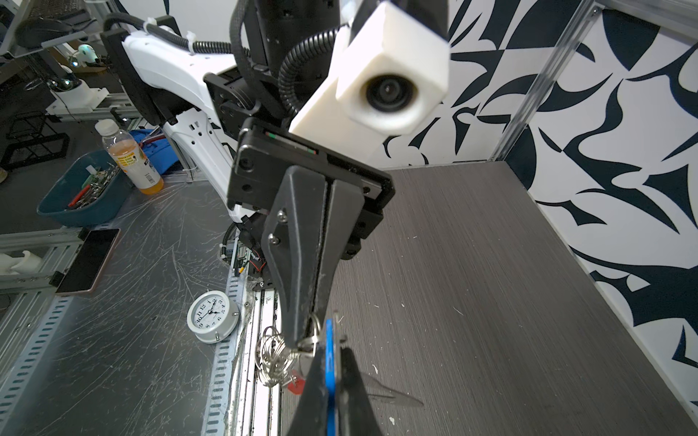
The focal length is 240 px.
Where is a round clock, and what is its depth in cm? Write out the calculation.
Pixel: (214, 312)
Edges: (195, 301), (230, 333)
Span in the image = sqrt((230 - 195)**2 + (333 - 301)**2) = 47 px
Actual span ~ 9.3 cm
Depth = focal length * actual span / span in the image = 240 * 9.3 / 47 = 47.5 cm
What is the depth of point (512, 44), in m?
0.606
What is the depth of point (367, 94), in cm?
8.9
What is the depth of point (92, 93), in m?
0.970
